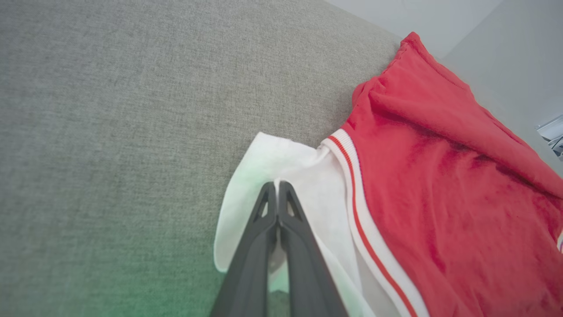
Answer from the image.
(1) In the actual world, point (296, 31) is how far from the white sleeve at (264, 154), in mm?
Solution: About 141 millimetres.
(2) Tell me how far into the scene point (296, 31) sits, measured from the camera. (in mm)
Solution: About 198 millimetres.
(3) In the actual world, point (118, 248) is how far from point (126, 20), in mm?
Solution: About 145 millimetres.
